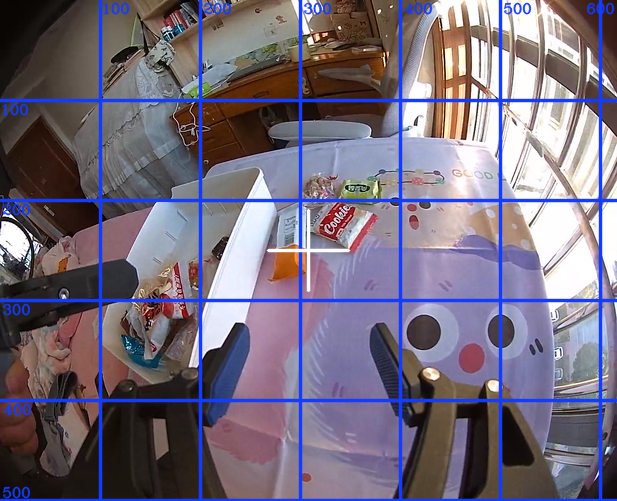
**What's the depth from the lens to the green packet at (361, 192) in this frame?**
329 mm

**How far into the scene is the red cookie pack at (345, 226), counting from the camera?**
308 mm

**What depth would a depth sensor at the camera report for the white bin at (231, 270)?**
260 mm

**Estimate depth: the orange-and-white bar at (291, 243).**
305 mm

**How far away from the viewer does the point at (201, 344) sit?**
207 mm

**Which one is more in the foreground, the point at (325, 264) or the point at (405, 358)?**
The point at (405, 358)

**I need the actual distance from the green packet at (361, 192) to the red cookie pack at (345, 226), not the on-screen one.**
66 mm

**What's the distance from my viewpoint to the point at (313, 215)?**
342 mm

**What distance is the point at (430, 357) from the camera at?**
213 mm

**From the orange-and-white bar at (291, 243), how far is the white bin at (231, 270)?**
87 mm

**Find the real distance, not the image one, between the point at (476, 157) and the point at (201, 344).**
515 mm

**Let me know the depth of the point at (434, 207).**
300 mm

